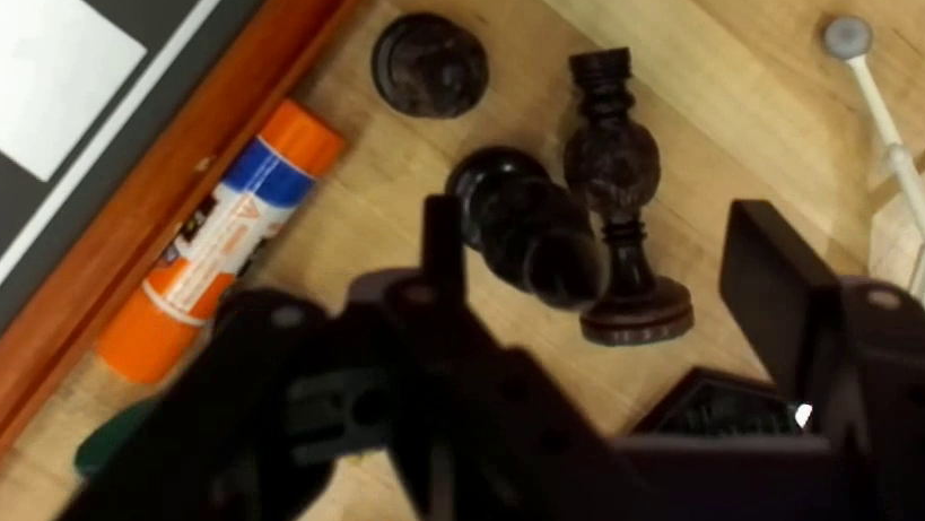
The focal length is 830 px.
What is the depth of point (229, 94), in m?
0.205
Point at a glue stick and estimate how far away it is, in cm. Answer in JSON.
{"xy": [215, 237], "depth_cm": 20.7}
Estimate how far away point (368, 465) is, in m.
0.239
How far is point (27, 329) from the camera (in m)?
0.206
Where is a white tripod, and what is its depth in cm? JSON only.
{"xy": [915, 191], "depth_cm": 22.7}
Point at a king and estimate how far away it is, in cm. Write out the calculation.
Pixel: (524, 220)
Edges: (491, 272), (566, 189)
Span in the image = √((566 - 491)² + (272 - 189)²) = 112 px
Physical span ≈ 2.5 cm
Depth = focal length × physical span / span in the image = 830 × 2.5 / 112 = 18.5 cm
